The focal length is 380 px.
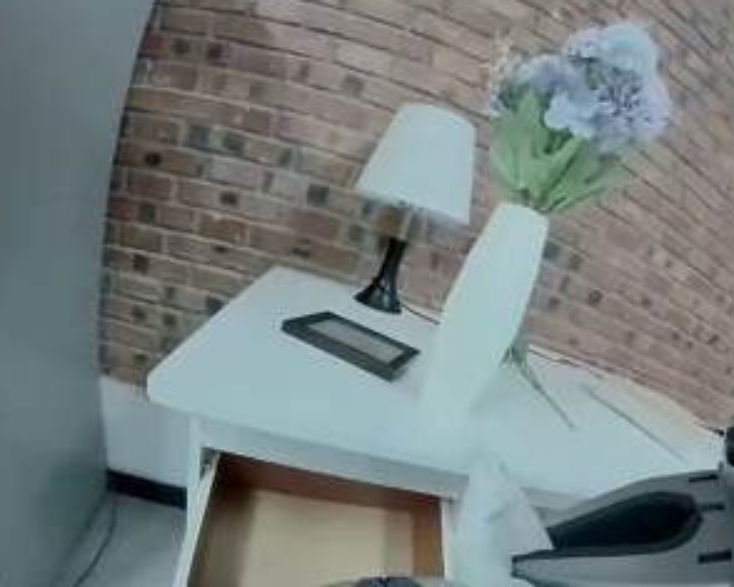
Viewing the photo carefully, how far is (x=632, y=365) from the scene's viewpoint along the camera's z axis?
3.209 feet

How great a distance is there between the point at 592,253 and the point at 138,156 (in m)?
1.07

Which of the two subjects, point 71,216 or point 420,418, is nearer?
point 420,418

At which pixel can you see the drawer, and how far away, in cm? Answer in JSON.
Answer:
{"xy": [305, 533], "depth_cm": 42.0}

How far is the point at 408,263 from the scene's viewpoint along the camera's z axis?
872 mm

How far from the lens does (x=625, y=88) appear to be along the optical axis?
240 mm

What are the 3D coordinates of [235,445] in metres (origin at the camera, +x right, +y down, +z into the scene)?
(-0.133, 0.146, 0.342)

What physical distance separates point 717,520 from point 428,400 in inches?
11.20

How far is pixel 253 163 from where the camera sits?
79.9 cm

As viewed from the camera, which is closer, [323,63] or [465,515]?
[465,515]

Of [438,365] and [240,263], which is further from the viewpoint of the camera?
[240,263]

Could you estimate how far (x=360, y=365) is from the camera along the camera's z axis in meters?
0.42

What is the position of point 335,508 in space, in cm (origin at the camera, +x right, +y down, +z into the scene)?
(-4.5, 29.3, 46.0)

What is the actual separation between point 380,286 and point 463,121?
0.33m

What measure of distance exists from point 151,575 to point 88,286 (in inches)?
27.72

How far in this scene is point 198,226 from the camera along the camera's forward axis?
81.6 centimetres

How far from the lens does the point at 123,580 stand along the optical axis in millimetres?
643

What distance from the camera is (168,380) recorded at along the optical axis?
286 millimetres
